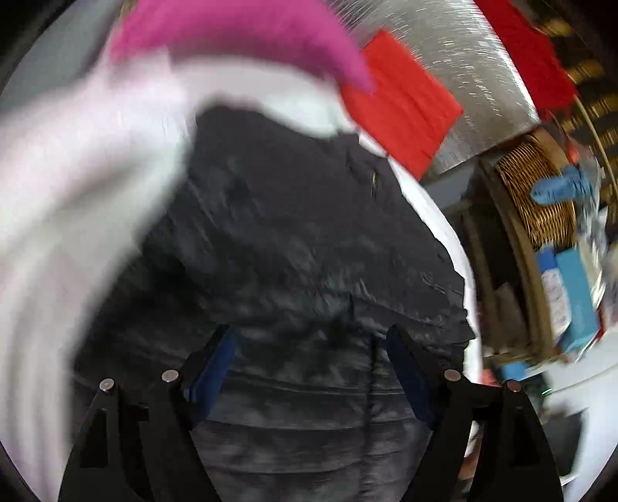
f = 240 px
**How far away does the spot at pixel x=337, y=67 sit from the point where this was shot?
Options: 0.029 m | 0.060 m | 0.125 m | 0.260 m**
0.260 m

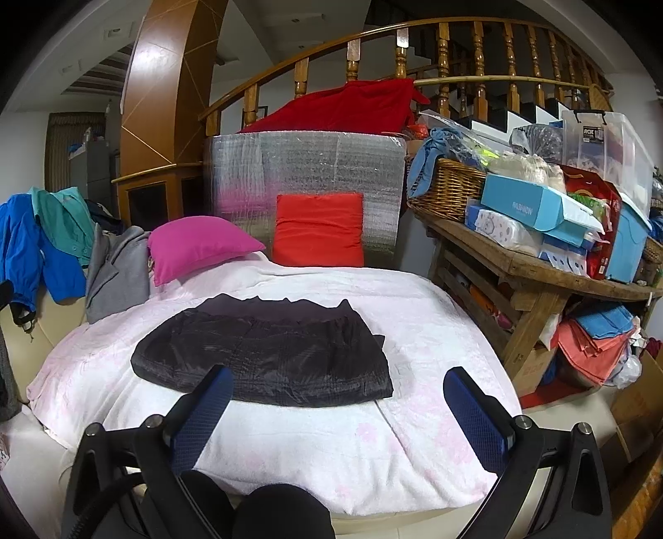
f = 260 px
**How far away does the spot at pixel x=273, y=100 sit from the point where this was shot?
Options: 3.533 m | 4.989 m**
3.533 m

